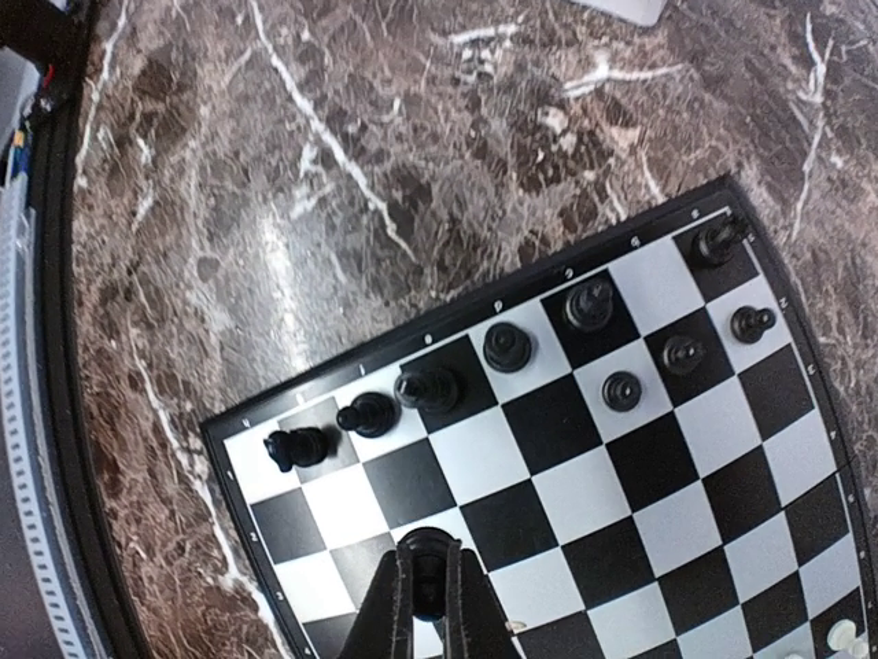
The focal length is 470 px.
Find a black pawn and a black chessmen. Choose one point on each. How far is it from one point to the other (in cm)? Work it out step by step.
Black pawn: at (371, 418), depth: about 18.2 cm
Black chessmen: at (303, 446), depth: about 18.6 cm
Gap in the image plane: about 3.2 cm
Depth gap = 18.6 - 18.2 = 0.4 cm
Distance = sqrt(gap in the image plane^2 + depth gap^2) = sqrt(3.2^2 + 0.4^2) = 3.2 cm
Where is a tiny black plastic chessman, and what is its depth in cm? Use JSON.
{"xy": [751, 323], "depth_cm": 15.6}
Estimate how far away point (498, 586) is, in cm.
17.2
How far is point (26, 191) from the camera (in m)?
0.308
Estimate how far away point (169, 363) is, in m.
0.241
